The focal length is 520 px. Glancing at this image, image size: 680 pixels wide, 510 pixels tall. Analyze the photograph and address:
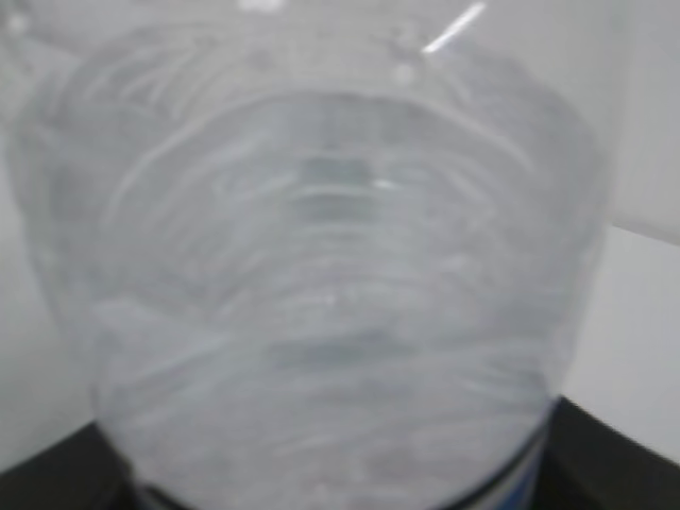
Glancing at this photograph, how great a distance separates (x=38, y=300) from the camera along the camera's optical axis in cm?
31.8

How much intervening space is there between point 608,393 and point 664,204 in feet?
0.570

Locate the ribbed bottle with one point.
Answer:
(328,266)

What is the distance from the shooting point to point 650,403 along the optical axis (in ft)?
0.956

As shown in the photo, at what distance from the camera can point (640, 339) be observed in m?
0.326

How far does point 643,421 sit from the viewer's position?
0.926 ft

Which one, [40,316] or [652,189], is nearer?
[40,316]

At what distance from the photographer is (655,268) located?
1.238 feet

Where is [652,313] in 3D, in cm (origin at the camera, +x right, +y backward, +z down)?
(20.3, -34.3, 5.1)

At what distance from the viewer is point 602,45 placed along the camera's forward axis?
34.3 cm

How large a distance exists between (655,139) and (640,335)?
0.453 ft

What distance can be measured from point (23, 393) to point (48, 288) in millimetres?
74

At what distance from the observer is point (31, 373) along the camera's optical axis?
0.919 ft

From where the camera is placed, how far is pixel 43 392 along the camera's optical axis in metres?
0.272

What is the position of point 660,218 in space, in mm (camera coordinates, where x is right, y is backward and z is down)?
(241, -399, -14)

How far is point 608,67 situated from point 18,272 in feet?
1.334
